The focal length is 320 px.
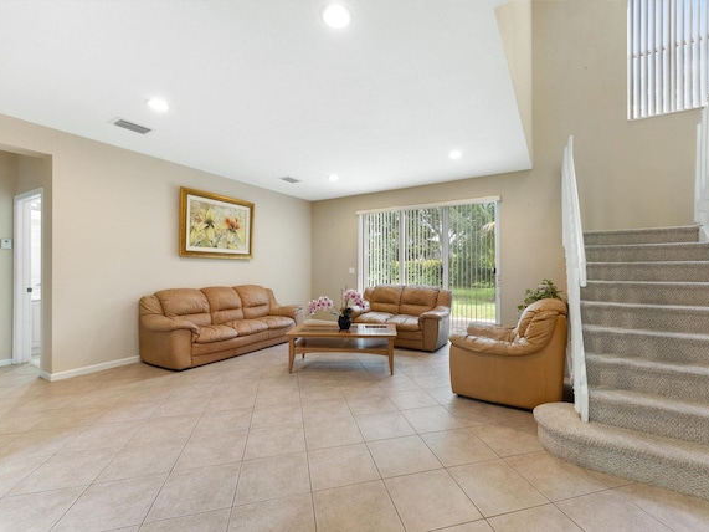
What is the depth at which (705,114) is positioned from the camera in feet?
9.49

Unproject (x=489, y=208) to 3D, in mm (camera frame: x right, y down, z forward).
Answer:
(2160, -918, 4945)

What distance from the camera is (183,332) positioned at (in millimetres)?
3748

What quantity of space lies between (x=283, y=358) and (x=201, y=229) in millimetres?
2310

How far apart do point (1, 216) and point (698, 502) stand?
677cm

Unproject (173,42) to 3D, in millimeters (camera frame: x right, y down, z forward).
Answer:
(-1162, -1438, 2106)

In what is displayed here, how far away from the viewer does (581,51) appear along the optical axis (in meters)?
4.31

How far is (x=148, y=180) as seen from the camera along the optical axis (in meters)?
4.28

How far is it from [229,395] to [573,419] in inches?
111

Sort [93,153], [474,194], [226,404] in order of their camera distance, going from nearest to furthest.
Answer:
[226,404] < [93,153] < [474,194]

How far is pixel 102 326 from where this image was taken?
3.85 m

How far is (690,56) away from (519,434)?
5103mm

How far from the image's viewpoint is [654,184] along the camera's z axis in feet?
12.4

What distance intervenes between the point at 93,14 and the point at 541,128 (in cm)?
500

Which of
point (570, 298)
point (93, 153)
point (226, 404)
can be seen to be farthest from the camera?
point (93, 153)

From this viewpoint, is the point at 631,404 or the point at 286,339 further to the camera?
the point at 286,339

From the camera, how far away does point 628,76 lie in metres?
4.06

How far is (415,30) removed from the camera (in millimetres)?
1943

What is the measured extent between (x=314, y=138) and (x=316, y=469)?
313 cm

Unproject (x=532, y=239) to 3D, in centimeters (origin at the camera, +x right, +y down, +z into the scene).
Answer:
(261, -39, 453)

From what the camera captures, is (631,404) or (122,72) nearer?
(631,404)

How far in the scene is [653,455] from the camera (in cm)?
166
